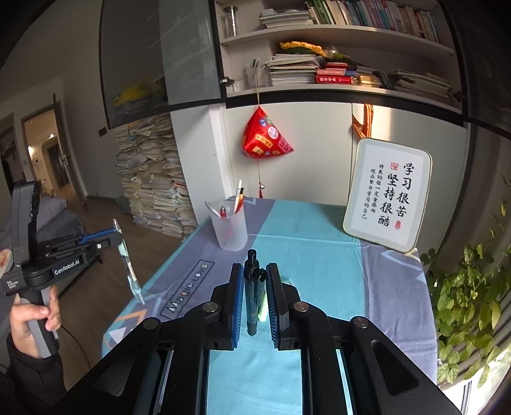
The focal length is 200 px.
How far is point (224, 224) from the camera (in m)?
0.411
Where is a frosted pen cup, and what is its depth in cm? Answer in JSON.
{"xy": [231, 228], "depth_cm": 41.8}
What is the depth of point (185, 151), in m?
0.853
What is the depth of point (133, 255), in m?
1.271
